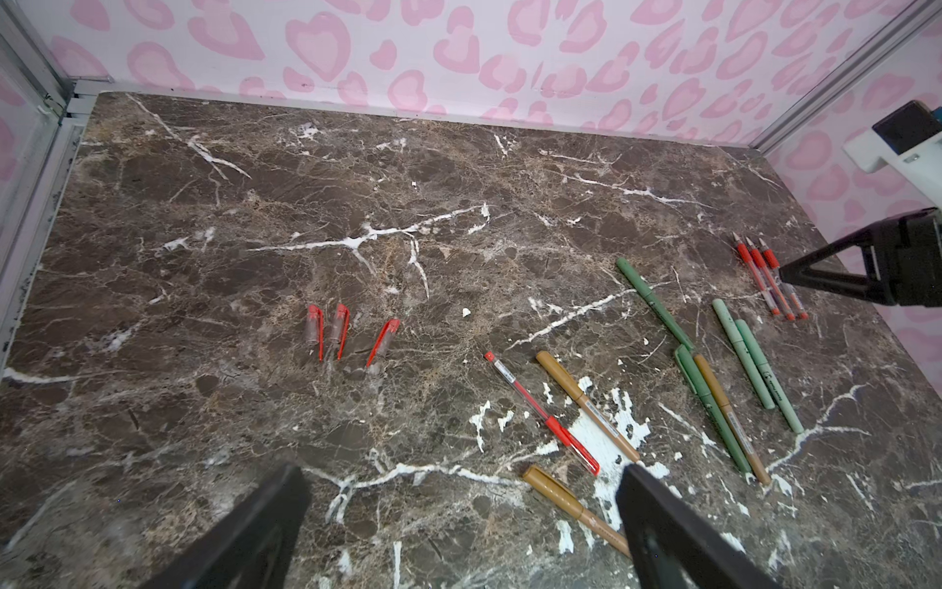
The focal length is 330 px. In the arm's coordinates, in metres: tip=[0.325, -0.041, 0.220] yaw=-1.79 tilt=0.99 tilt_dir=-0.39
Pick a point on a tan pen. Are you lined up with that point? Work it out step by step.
Tan pen: pixel (544, 357)
Spot straight below the gripper: (392, 489)
Gap right in the image ≈ 0.148 m
Gap up in the image ≈ 0.113 m
Image right, in the arm's axes = (cos(yaw), sin(yaw)) = (cos(-1.79), sin(-1.79)) = (-0.217, -0.976)
Image up, in the arm's axes = (-sin(yaw), cos(yaw)) = (0.976, -0.217)
Move = gap right × image right + gap up × image up = 0.148 × (-0.217, -0.976) + 0.113 × (0.976, -0.217) = (0.078, -0.169) m
Goal = tip + move = (0.325, -0.041) + (0.078, -0.169) = (0.403, -0.210) m
Distance to move = √(0.078² + (-0.169)²) = 0.186 m
Lined up (within 0.02 m)? 0.186 ≥ 0.02, so no
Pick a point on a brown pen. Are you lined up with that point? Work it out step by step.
Brown pen: pixel (718, 391)
Spot straight below the gripper: (392, 489)
Gap right in the image ≈ 0.370 m
Gap up in the image ≈ 0.091 m
Image right, in the arm's axes = (cos(yaw), sin(yaw)) = (cos(-1.79), sin(-1.79)) = (-0.217, -0.976)
Image up, in the arm's axes = (-sin(yaw), cos(yaw)) = (0.976, -0.217)
Move = gap right × image right + gap up × image up = 0.370 × (-0.217, -0.976) + 0.091 × (0.976, -0.217) = (0.009, -0.381) m
Goal = tip + move = (0.325, -0.041) + (0.009, -0.381) = (0.334, -0.422) m
Distance to move = √(0.009² + (-0.381)²) = 0.381 m
Lined up (within 0.02 m)? 0.381 ≥ 0.02, so no
